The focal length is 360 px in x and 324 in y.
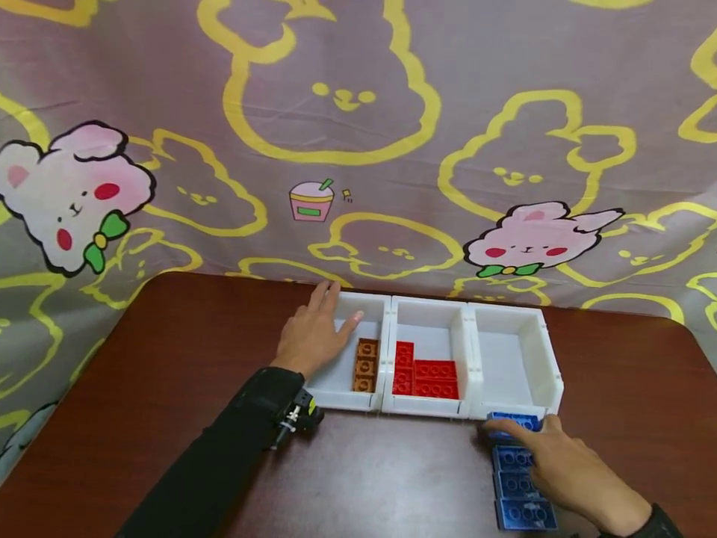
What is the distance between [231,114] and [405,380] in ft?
1.408

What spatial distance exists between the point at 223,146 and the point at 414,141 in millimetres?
206

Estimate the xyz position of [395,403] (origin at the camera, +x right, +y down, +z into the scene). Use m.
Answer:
(0.050, 0.201, 0.479)

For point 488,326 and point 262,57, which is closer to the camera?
point 262,57

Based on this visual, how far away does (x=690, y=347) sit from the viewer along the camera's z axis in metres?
0.593

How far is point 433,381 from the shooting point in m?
0.524

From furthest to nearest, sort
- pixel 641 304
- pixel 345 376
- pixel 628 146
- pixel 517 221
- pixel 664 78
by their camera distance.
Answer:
pixel 641 304 > pixel 345 376 > pixel 517 221 > pixel 628 146 > pixel 664 78

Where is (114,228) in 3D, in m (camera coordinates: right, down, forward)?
(-0.340, -0.063, 0.535)

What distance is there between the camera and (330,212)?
18.88 inches

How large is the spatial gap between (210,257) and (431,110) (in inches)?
18.07

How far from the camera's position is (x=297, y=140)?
0.383 metres

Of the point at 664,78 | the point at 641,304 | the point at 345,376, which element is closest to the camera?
the point at 664,78

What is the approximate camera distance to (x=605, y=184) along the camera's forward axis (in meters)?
0.385

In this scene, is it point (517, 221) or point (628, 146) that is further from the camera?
point (517, 221)

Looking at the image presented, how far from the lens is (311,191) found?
44.8 cm

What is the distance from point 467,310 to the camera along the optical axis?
545 millimetres

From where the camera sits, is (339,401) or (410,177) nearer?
(410,177)

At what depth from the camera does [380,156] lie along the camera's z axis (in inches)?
15.30

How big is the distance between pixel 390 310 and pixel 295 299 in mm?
272

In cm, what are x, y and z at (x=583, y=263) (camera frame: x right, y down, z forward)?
(35.2, -0.9, 52.8)

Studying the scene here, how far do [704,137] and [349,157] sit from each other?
36.5 cm

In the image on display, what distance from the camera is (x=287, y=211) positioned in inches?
18.93

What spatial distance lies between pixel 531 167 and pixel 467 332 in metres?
0.267
